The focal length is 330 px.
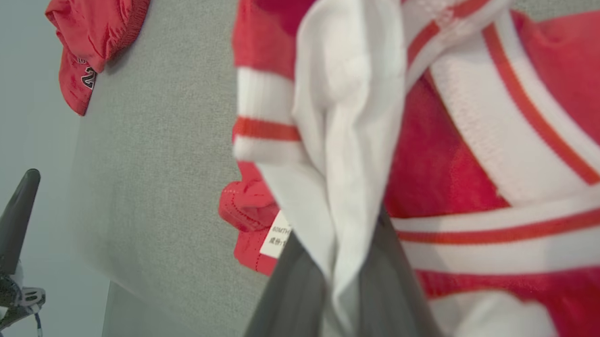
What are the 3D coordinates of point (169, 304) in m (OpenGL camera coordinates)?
(-0.114, -0.120, -0.308)

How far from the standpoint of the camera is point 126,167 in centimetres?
36.9

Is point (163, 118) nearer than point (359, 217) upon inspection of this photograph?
No

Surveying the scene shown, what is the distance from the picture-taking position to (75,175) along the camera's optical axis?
0.483 meters

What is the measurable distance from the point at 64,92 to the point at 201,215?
1.240 feet

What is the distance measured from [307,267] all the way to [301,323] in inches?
0.50

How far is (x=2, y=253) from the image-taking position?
0.897ft

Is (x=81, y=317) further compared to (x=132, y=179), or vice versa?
(x=81, y=317)

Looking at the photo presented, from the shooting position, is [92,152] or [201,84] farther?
[92,152]

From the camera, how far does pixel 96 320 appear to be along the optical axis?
1.015m

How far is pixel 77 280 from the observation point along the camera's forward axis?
38.00 inches

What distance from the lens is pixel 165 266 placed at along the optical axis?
1.013 feet

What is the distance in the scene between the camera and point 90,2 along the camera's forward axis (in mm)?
390

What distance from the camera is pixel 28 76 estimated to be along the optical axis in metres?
0.835

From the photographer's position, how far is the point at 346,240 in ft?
0.249

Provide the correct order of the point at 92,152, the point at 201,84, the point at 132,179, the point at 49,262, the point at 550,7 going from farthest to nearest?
the point at 49,262 > the point at 92,152 > the point at 132,179 > the point at 201,84 > the point at 550,7

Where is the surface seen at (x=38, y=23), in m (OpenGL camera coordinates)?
(-0.649, 0.360, -0.838)

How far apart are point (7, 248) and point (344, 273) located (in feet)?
1.036

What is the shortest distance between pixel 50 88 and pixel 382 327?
1.061 m

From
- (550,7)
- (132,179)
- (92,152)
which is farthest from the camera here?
(92,152)

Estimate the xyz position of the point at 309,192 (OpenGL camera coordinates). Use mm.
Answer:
(2, -6, -82)

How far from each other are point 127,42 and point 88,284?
861 millimetres

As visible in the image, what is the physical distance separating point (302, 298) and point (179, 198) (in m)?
0.250
